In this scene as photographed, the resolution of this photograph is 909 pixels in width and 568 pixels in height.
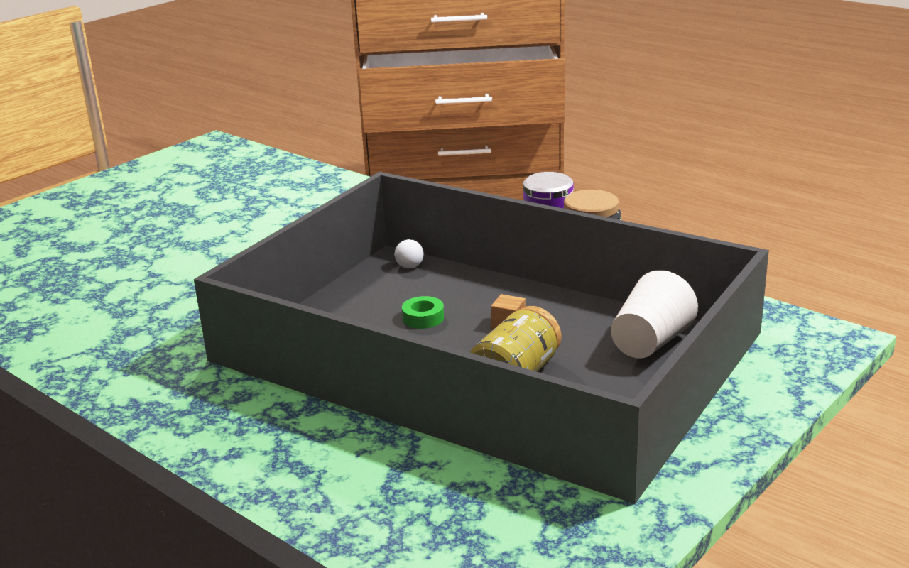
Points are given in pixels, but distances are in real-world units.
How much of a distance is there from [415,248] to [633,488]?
1.974 feet

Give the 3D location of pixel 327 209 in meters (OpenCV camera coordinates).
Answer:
(-0.180, -0.106, 1.577)

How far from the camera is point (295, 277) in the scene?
1546 mm

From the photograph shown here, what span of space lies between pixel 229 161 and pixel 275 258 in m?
0.644

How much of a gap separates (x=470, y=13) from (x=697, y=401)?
63.23 inches

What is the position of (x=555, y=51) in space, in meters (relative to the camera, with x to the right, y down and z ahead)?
(0.257, -0.590, 2.820)

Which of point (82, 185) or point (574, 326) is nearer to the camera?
point (574, 326)

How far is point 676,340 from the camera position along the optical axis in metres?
1.434

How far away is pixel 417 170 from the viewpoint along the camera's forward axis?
2.829 m

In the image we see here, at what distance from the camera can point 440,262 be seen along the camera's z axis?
1.665 m

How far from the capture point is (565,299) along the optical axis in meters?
1.544

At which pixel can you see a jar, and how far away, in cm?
[523,339], 132.0 cm

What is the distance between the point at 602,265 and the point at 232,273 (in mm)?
498

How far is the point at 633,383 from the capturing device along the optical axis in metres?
1.348

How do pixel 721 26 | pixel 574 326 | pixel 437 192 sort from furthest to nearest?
1. pixel 721 26
2. pixel 437 192
3. pixel 574 326

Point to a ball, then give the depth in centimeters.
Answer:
[409, 253], 162.4 centimeters

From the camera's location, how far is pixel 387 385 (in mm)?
1278

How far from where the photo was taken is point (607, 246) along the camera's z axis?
1.507m

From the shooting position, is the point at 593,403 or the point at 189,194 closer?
the point at 593,403
